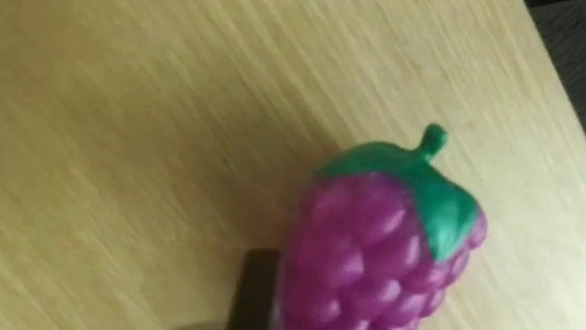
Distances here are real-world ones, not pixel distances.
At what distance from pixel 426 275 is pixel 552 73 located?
105 millimetres

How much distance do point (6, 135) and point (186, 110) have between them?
0.144 ft

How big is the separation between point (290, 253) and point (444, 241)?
4.2 centimetres

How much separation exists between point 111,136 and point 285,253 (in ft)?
0.179

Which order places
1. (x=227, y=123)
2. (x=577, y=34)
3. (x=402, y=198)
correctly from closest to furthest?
1. (x=402, y=198)
2. (x=227, y=123)
3. (x=577, y=34)

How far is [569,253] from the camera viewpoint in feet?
0.872

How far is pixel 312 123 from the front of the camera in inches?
8.59

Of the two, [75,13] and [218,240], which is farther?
[218,240]

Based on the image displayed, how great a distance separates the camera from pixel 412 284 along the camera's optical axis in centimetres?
18.9

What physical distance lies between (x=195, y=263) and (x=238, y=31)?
0.064 metres

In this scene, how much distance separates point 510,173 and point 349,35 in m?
0.076

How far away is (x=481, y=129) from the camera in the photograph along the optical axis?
24.3 centimetres

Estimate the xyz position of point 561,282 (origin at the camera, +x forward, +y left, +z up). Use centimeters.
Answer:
(26.6, -9.7, -4.2)

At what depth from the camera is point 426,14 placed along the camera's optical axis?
0.230 m

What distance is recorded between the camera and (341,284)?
189 mm

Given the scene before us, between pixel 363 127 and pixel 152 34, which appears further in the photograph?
pixel 363 127

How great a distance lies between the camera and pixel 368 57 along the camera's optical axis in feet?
0.733

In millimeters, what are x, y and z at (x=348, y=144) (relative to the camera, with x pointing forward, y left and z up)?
(224, -17, 6)

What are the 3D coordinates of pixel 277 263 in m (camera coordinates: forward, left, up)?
(0.147, 0.003, -0.019)

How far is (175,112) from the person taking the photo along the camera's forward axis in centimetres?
20.2

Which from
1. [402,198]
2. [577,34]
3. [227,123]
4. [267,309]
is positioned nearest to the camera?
[267,309]

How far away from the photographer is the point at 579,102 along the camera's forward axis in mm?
1275

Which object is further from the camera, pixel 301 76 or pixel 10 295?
pixel 301 76
